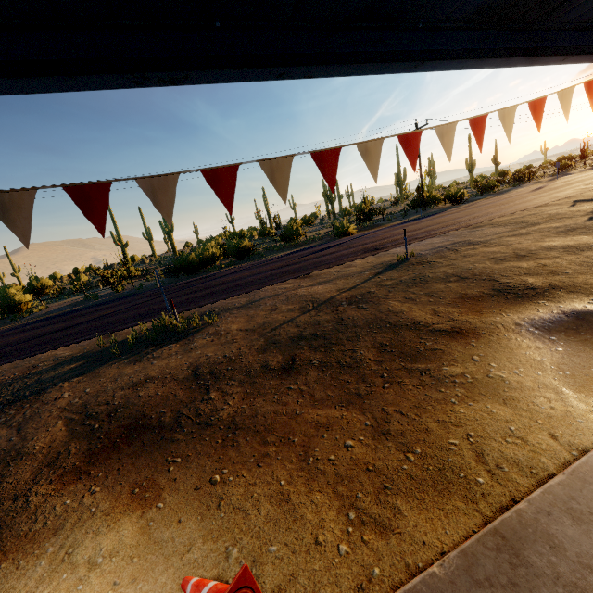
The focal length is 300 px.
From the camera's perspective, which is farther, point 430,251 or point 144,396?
point 430,251

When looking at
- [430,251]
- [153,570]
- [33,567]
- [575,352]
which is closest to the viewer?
[153,570]

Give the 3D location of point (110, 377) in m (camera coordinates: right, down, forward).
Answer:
(-4.12, 1.80, 6.58)

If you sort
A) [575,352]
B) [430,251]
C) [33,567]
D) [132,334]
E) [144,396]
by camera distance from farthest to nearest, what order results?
[430,251]
[132,334]
[144,396]
[575,352]
[33,567]

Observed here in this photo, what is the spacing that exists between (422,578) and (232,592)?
51.8 inches

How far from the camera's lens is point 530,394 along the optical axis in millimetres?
3770

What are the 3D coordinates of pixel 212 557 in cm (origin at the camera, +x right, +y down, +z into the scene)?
(-74, 230, 261)

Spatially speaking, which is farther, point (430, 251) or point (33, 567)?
point (430, 251)

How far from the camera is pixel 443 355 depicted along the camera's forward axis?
16.0ft

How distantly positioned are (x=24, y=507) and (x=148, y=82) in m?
4.77

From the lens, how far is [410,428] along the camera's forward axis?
3570 millimetres

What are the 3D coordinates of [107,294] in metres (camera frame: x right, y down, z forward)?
(-12.74, -0.16, 19.94)

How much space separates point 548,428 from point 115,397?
21.8 ft

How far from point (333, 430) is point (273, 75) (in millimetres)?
3941

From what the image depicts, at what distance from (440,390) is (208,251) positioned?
19.9 m

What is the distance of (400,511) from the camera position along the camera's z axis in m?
2.69

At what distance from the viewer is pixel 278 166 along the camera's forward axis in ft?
8.75

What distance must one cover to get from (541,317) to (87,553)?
288 inches

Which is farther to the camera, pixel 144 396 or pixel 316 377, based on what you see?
pixel 144 396

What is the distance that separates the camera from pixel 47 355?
9.09m

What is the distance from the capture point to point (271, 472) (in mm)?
3361

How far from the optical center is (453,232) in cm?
1452

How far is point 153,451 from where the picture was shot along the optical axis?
13.2 ft
